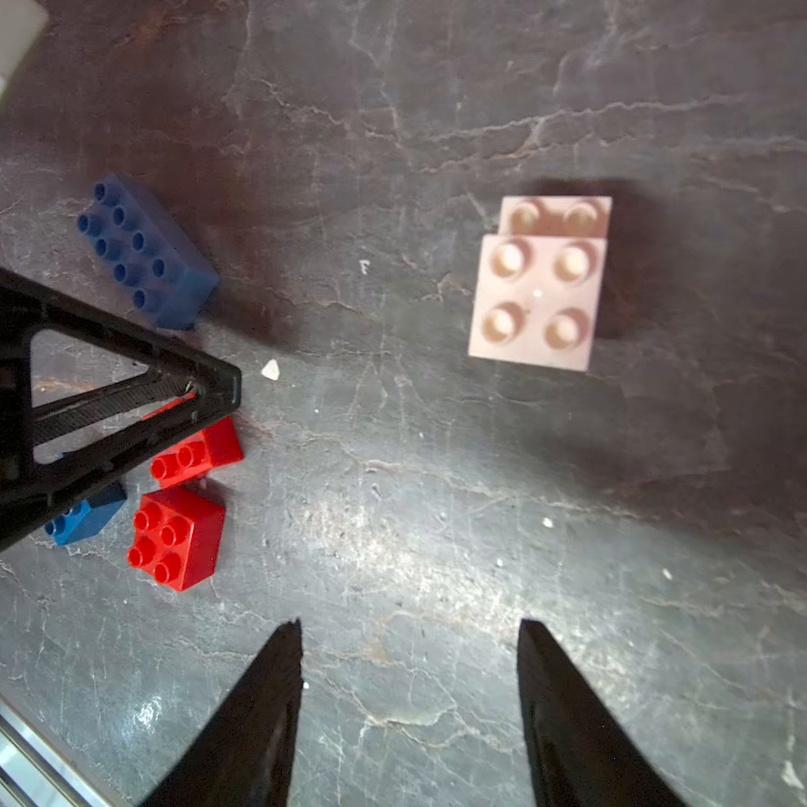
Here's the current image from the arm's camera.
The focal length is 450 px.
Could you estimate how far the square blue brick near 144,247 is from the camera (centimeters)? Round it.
19 cm.
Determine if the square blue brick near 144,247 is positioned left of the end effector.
Yes.
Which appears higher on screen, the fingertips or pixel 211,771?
The fingertips.
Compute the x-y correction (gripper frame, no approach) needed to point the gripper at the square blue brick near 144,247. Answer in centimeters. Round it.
Left: 11 cm / up: 5 cm.
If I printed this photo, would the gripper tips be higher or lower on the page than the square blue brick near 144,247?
Lower.
